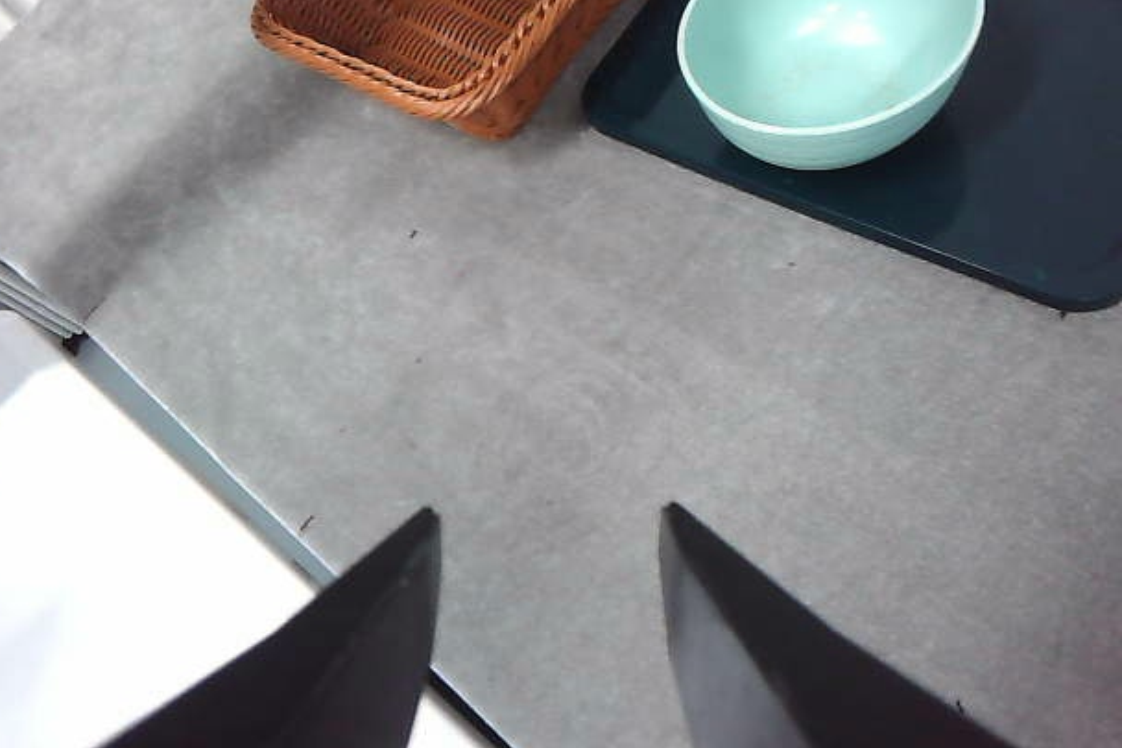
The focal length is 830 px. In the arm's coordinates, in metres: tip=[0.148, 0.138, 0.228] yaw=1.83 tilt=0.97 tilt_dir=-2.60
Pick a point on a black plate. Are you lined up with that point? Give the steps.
Black plate: pixel (1004, 193)
Where the gripper would land if lowered vertically: (764, 712)
Gap right in the picture ≈ 0.123 m
Gap up in the picture ≈ 0.192 m
Picture right, in the arm's axes = (cos(yaw), sin(yaw)) = (cos(1.83), sin(1.83)) = (-0.256, 0.967)
Picture up, in the arm's axes = (-sin(yaw), cos(yaw)) = (-0.967, -0.256)
Move = gap right × picture right + gap up × picture up = 0.123 × (-0.256, 0.967) + 0.192 × (-0.967, -0.256) = (-0.217, 0.070) m
Goal = tip + move = (0.148, 0.138) + (-0.217, 0.070) = (-0.069, 0.208) m
Distance to move = √((-0.217)² + 0.070²) = 0.228 m
Lined up (within 0.02 m)? 0.228 ≥ 0.02, so no
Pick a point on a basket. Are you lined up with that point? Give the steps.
Basket: pixel (460, 32)
Where the gripper would land if lowered vertically: (764, 712)
Gap right in the picture ≈ -0.125 m
Gap up in the picture ≈ 0.370 m
Picture right, in the arm's axes = (cos(yaw), sin(yaw)) = (cos(1.83), sin(1.83)) = (-0.256, 0.967)
Picture up, in the arm's axes = (-sin(yaw), cos(yaw)) = (-0.967, -0.256)
Move = gap right × picture right + gap up × picture up = -0.125 × (-0.256, 0.967) + 0.370 × (-0.967, -0.256) = (-0.326, -0.216) m
Goal = tip + move = (0.148, 0.138) + (-0.326, -0.216) = (-0.178, -0.078) m
Distance to move = √((-0.326)² + (-0.216)²) = 0.391 m
Lined up (within 0.02 m)? 0.391 ≥ 0.02, so no
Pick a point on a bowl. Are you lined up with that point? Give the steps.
Bowl: pixel (829, 36)
Where the gripper would land if lowered vertically: (764, 712)
Gap right in the picture ≈ 0.071 m
Gap up in the picture ≈ 0.291 m
Picture right, in the arm's axes = (cos(yaw), sin(yaw)) = (cos(1.83), sin(1.83)) = (-0.256, 0.967)
Picture up, in the arm's axes = (-sin(yaw), cos(yaw)) = (-0.967, -0.256)
Move = gap right × picture right + gap up × picture up = 0.071 × (-0.256, 0.967) + 0.291 × (-0.967, -0.256) = (-0.300, -0.006) m
Goal = tip + move = (0.148, 0.138) + (-0.300, -0.006) = (-0.152, 0.132) m
Distance to move = √((-0.300)² + (-0.006)²) = 0.300 m
Lined up (within 0.02 m)? 0.300 ≥ 0.02, so no
